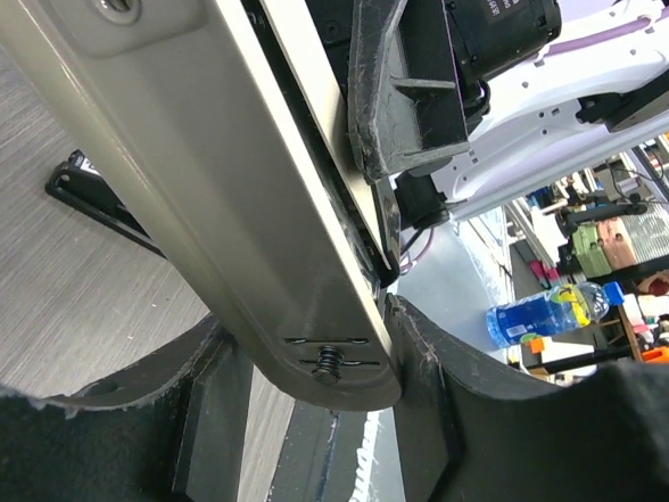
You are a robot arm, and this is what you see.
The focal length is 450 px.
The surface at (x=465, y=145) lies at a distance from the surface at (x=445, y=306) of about 26.9 inches.
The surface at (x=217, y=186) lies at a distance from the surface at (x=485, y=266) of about 41.4 inches.
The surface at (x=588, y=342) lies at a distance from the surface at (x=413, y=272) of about 129.4 inches.
